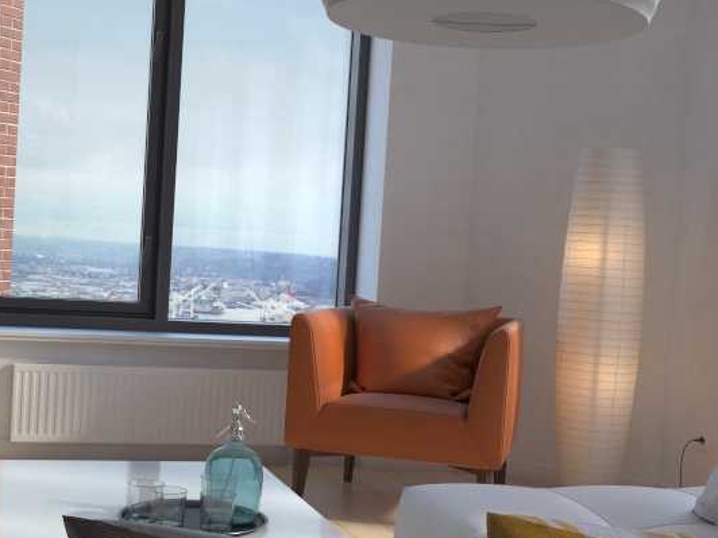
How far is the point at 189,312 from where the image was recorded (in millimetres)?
5936

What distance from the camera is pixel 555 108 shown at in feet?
18.7

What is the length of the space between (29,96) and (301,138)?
4.46 ft

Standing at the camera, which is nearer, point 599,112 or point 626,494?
point 626,494

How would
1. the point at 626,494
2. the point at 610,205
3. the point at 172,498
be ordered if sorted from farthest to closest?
the point at 610,205 > the point at 626,494 > the point at 172,498

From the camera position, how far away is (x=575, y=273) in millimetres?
5107

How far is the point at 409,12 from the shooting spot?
6.56 feet

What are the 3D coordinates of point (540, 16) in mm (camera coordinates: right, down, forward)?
(295, -411, 1980)

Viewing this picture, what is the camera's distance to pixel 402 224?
5.77 m

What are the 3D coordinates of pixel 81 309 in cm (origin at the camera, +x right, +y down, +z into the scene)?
(-134, 20, 572)

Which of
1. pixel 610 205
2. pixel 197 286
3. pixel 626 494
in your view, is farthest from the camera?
pixel 197 286

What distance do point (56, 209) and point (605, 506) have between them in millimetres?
3424

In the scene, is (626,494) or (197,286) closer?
(626,494)

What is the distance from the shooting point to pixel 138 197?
5.84 meters

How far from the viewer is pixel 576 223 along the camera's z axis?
5.13m

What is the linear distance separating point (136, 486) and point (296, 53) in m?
3.85

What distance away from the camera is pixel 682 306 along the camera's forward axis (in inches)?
211

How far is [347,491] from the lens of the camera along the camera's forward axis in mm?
5218

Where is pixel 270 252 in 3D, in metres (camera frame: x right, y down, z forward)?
(-0.45, -0.08, 6.05)

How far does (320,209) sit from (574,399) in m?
1.74

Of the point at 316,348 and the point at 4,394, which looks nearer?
the point at 316,348

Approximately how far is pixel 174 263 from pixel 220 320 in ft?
1.21

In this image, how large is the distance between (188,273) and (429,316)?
1.44 metres
